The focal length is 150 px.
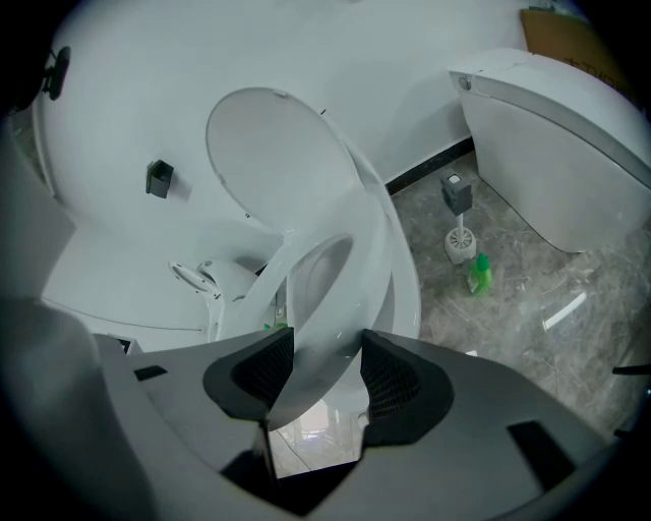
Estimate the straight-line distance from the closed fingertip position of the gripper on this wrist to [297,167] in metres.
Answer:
0.387

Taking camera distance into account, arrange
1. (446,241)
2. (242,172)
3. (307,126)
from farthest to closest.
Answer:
(446,241) > (242,172) > (307,126)

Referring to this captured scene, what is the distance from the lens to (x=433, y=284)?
1.703 feet

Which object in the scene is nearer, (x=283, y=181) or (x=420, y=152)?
(x=283, y=181)

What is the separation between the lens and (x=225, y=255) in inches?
46.95

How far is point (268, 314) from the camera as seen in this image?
1065 mm

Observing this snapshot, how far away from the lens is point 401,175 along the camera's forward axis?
0.709m

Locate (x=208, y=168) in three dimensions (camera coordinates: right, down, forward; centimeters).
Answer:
(-58.4, -43.6, 58.7)

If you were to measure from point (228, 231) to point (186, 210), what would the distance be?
1.034 ft

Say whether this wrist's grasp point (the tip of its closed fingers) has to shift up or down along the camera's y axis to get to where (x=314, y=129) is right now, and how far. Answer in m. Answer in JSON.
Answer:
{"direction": "up", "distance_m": 0.340}

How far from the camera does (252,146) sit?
1.048ft

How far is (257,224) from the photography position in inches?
36.94

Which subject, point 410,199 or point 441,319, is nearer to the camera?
point 441,319

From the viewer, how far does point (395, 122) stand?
1.614ft

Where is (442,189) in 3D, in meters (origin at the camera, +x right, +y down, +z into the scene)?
(0.283, -0.162, 0.302)

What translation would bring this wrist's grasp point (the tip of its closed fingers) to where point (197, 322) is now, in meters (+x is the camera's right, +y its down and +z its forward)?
(-1.294, 0.614, 1.114)

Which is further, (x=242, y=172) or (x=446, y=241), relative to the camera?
(x=446, y=241)

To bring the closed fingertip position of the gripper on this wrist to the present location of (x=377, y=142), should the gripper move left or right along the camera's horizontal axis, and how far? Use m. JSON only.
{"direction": "right", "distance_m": 0.238}

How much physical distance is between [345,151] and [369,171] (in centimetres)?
8.5

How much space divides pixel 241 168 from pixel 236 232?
73.5 cm

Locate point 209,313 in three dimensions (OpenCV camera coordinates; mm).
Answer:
(-976, 480, 1055)

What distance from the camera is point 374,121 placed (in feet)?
1.625

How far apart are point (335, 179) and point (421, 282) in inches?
19.82

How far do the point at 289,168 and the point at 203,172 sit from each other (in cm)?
60.4

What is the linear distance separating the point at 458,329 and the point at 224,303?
1.153 metres

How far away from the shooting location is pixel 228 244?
107.9 cm

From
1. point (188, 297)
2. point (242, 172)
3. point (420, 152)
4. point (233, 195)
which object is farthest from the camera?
point (188, 297)
